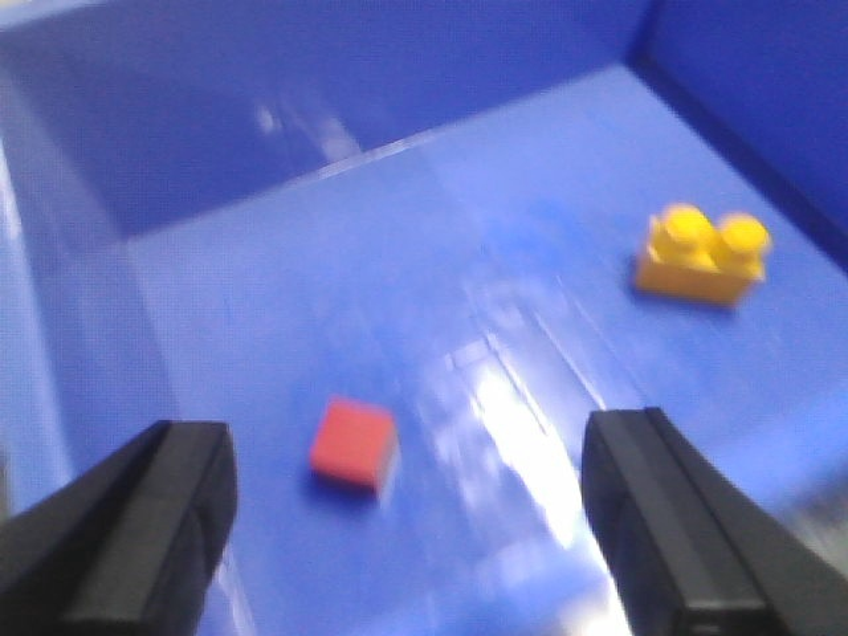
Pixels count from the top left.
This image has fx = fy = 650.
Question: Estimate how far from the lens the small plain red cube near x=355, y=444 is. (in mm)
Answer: 321

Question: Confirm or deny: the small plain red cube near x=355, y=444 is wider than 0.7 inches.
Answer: Yes

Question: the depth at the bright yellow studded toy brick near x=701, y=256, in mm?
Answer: 371

